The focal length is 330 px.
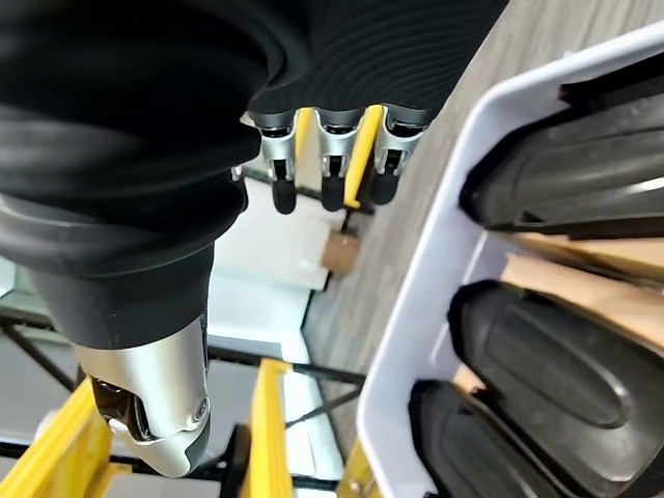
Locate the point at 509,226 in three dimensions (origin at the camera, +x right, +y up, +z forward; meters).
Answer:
(0.196, 0.039, 0.332)

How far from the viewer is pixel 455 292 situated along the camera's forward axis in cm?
46.4

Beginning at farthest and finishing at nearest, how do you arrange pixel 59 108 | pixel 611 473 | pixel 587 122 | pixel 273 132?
pixel 587 122
pixel 611 473
pixel 273 132
pixel 59 108

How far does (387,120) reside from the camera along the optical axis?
4.97 inches

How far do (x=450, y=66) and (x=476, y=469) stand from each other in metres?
0.431

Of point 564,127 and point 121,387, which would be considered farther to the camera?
point 564,127

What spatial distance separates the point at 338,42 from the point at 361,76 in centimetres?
1.3

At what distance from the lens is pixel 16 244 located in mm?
48

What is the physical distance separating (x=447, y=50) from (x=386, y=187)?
90 mm

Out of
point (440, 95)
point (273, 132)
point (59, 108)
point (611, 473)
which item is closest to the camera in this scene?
point (59, 108)

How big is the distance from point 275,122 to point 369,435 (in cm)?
47.4

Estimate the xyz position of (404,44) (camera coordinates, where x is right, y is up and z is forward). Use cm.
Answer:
(1.9, 4.7, 7.0)

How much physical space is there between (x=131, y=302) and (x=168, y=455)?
0.048m

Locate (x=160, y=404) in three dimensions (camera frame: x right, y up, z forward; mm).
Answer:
(-35, -31, 74)

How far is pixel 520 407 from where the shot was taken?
0.335m

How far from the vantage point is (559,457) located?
284 mm

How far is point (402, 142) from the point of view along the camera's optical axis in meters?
0.134

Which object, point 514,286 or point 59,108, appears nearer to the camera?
point 59,108

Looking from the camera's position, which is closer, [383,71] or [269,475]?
[383,71]

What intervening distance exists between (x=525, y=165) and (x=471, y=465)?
1.110ft

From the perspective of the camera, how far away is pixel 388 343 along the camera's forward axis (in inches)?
19.67

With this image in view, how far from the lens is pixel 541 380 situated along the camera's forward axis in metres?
0.330

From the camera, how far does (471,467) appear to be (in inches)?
14.88
